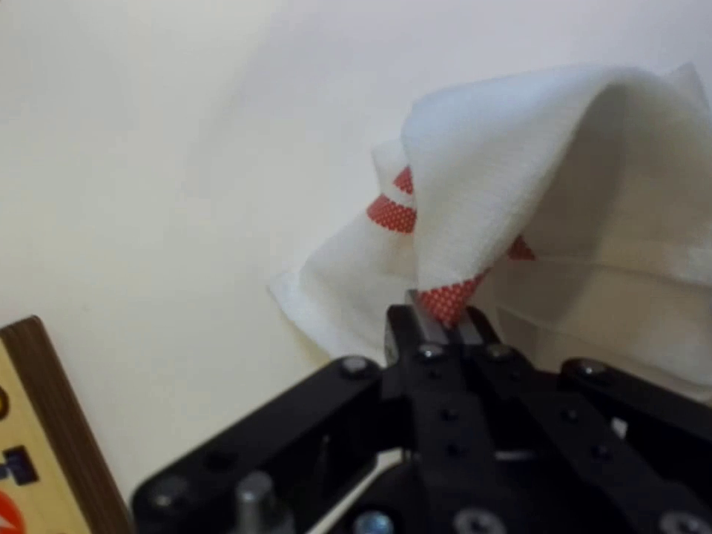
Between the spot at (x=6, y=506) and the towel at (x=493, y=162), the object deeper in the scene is the spot at (x=6, y=506).
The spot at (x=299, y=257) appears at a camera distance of 26.2 cm.
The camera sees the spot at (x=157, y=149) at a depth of 27.0 cm.
